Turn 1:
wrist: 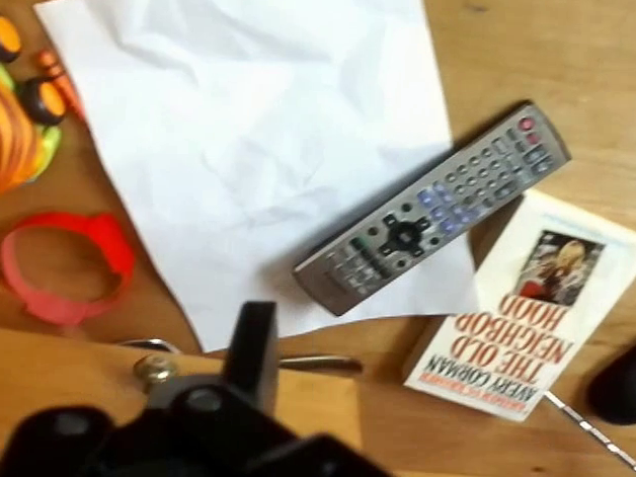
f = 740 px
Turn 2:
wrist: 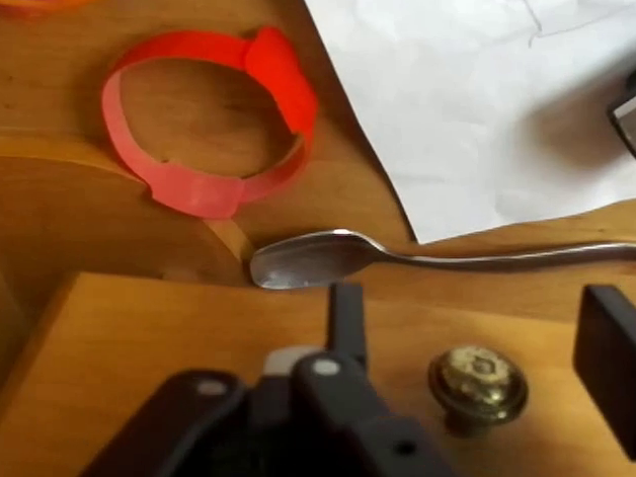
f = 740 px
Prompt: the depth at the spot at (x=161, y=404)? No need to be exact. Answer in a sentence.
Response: It's 11 cm away.

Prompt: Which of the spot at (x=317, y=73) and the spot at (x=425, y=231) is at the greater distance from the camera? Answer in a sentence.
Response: The spot at (x=425, y=231) is deeper.

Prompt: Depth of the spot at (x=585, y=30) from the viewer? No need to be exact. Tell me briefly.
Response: 27 cm.

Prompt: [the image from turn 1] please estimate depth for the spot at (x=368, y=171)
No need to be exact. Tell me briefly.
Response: Close to 48 cm.

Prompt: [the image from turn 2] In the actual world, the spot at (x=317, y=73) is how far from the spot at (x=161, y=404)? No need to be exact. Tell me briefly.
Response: ~21 cm

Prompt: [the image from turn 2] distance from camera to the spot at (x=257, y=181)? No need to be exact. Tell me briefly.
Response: Approximately 34 cm.

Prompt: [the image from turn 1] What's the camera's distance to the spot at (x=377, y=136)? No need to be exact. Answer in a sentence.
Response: That's 46 cm.

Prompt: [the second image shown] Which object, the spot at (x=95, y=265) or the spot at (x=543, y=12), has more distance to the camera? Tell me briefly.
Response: The spot at (x=95, y=265), I'd say.

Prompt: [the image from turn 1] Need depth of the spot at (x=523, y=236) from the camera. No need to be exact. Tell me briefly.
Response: Approximately 49 cm.

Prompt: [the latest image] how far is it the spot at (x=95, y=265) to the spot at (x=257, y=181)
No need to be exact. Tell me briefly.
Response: Estimated: 10 cm.

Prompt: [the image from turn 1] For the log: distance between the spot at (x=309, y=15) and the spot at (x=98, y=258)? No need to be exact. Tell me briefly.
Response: 23 cm

